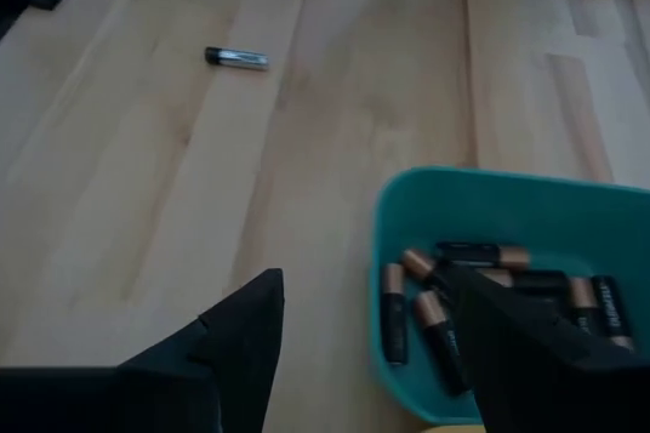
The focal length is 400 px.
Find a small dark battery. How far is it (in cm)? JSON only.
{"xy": [393, 288], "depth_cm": 19.7}
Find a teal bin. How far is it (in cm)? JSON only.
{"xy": [619, 232], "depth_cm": 19.8}
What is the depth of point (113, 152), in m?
0.24
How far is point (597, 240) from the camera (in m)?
0.21
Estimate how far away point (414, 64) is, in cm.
29.7
